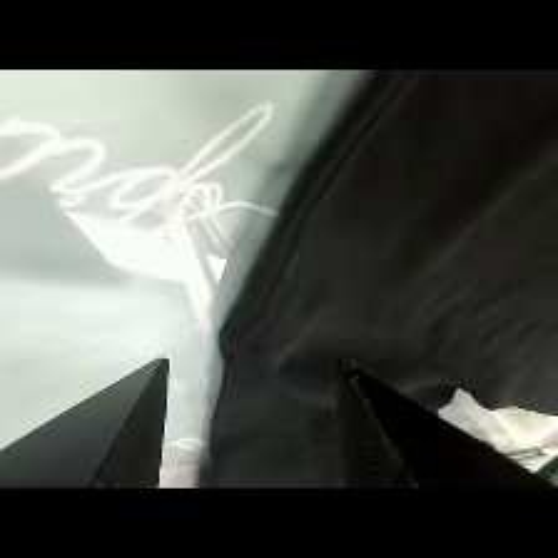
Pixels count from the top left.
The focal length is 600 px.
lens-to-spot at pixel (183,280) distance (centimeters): 18.8
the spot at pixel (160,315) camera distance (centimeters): 19.5
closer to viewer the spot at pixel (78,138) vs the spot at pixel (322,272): spot at pixel (78,138)
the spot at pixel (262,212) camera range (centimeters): 18.3
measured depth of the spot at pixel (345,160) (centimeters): 18.2
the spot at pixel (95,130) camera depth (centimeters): 13.5
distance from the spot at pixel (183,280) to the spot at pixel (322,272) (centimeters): 5.7
